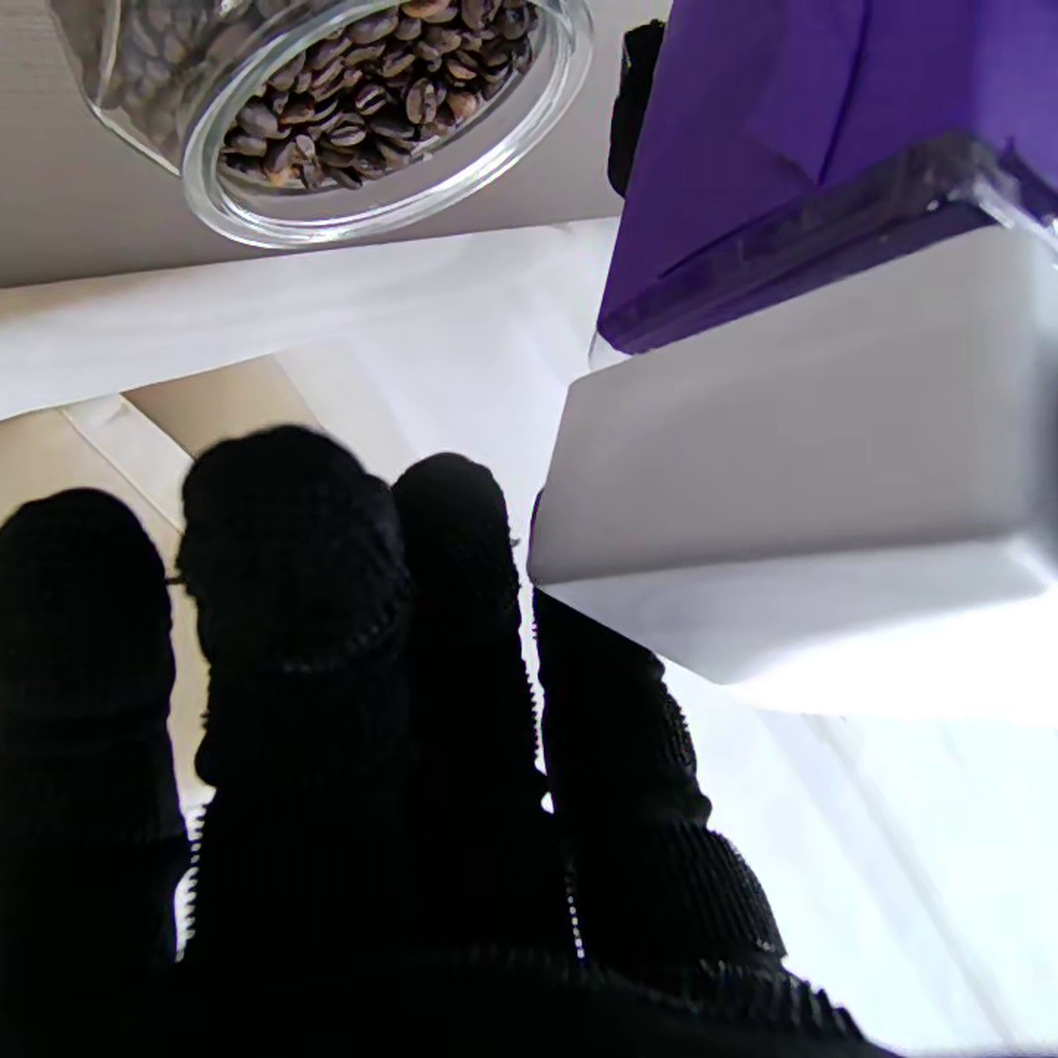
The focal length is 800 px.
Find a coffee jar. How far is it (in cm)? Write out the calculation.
Location: (332, 115)
Endpoints: (105, 123), (554, 123)
Span in the image = 554 - 105 = 449 px
Physical span ≈ 10.5 cm
Distance from the camera = focal length × physical span / span in the image = 800 × 10.5 / 449 = 18.7 cm
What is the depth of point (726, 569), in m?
0.08
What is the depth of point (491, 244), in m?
0.61
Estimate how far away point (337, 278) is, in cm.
53.5
